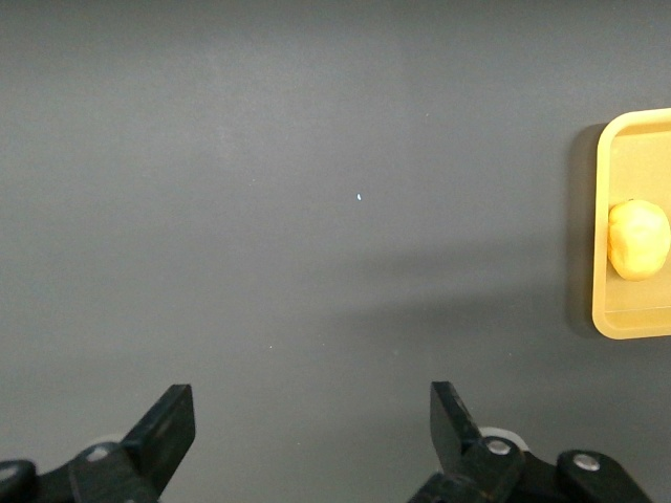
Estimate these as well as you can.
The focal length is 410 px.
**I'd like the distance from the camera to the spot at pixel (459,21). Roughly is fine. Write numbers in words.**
forty-five centimetres

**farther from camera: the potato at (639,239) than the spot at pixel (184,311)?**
no

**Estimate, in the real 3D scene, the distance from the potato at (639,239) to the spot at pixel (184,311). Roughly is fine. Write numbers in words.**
fifty-four centimetres

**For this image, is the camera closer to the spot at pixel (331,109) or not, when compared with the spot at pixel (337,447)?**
yes

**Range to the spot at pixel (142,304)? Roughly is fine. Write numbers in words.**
fifty-one centimetres

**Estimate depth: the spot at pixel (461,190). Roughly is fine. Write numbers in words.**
forty-eight centimetres

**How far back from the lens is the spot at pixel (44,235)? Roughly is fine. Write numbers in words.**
forty-nine centimetres

